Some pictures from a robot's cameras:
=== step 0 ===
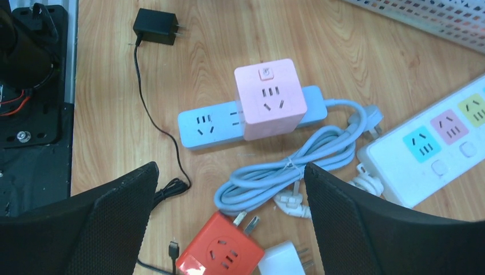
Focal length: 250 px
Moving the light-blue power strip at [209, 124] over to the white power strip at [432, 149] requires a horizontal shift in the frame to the right.
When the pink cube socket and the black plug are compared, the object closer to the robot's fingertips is the pink cube socket.
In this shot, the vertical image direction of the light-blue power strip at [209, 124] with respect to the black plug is down.
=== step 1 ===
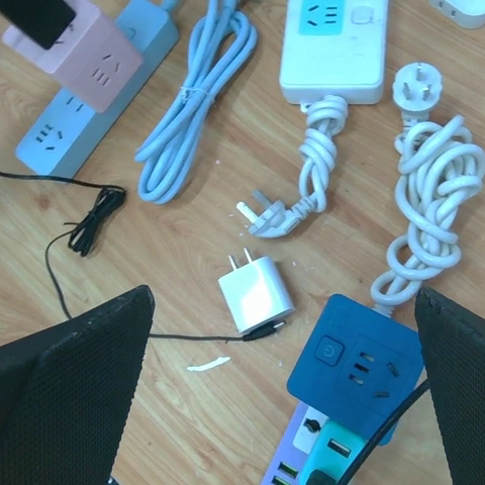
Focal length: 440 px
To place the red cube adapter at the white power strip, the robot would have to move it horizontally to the right in the image.
